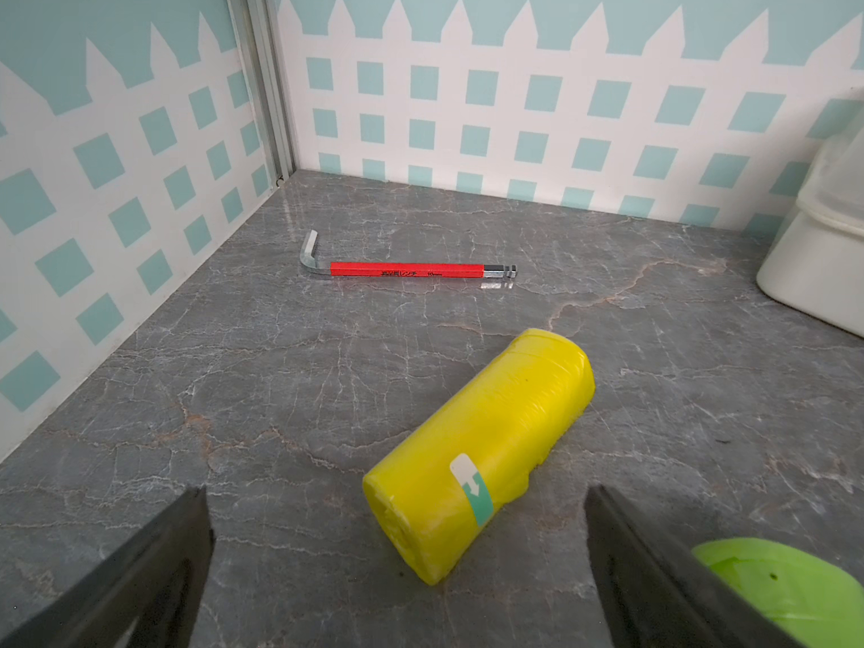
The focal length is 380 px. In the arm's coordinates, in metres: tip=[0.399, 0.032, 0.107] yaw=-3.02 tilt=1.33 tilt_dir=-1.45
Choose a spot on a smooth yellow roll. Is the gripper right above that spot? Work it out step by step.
Smooth yellow roll: at (457, 469)
Going straight down, the gripper lands at: (395, 619)
Offset right in the image ≈ 0.028 m
Offset up in the image ≈ 0.039 m
Image right, in the arm's axes = (cos(yaw), sin(yaw)) = (cos(-3.02), sin(-3.02)) = (-0.993, -0.121)
Image up, in the arm's axes = (-sin(yaw), cos(yaw)) = (0.121, -0.993)
Move = offset right × image right + offset up × image up = 0.028 × (-0.993, -0.121) + 0.039 × (0.121, -0.993) = (-0.023, -0.042) m
Goal = tip + move = (0.399, 0.032) + (-0.023, -0.042) = (0.376, -0.010) m
Length of the move = √((-0.023)² + (-0.042)²) = 0.048 m
Lined up (within 0.02 m)? 0.048 ≥ 0.02, so no
